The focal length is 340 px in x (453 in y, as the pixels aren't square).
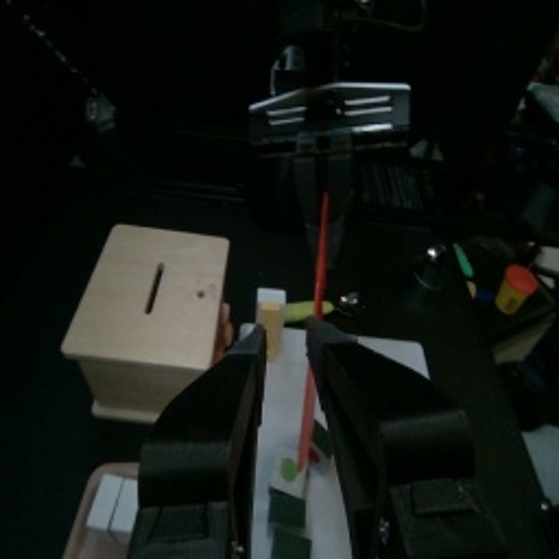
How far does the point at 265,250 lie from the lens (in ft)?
1.941

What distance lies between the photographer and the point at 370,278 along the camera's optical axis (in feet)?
1.903

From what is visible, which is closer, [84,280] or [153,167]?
[84,280]

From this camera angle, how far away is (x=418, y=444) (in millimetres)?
71

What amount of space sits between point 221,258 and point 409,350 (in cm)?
29.5

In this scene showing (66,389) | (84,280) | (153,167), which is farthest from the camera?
(153,167)

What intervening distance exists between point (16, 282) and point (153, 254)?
253 millimetres

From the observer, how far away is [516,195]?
0.694 meters

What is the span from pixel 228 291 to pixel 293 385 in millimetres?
156

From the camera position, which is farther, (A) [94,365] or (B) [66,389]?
(B) [66,389]

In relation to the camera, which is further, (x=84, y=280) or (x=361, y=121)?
(x=84, y=280)

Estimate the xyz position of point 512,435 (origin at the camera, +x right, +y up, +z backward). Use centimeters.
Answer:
(30.9, -15.4, -45.3)

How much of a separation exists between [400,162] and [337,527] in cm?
61.4

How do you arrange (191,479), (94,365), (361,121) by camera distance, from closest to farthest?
(191,479) → (361,121) → (94,365)

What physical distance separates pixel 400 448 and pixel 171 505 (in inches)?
1.89

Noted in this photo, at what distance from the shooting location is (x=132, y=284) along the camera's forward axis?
388 millimetres

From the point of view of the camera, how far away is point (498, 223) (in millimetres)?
684

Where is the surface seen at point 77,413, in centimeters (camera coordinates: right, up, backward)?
(-24.7, -12.0, -41.3)

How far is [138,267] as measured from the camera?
40.2 centimetres

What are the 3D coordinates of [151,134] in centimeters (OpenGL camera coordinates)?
(-27.6, 23.8, -73.0)

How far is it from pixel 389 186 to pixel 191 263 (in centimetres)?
48.4

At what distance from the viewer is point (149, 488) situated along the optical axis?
0.069 metres

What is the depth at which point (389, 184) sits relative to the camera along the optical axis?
0.734m
